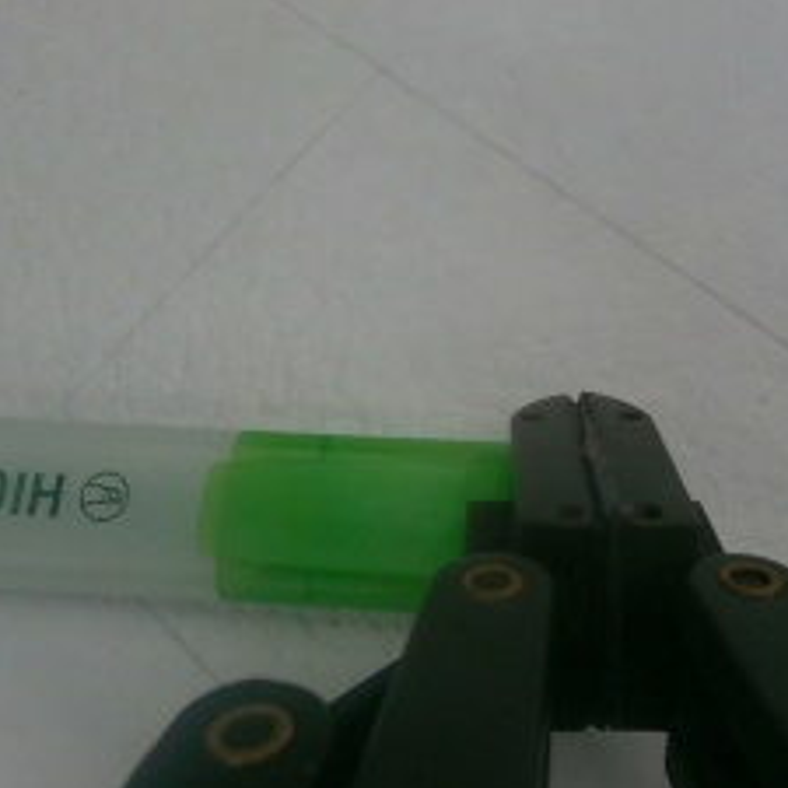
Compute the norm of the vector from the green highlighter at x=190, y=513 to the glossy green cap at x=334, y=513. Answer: About 2.2 centimeters.
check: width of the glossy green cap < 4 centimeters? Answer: Yes.
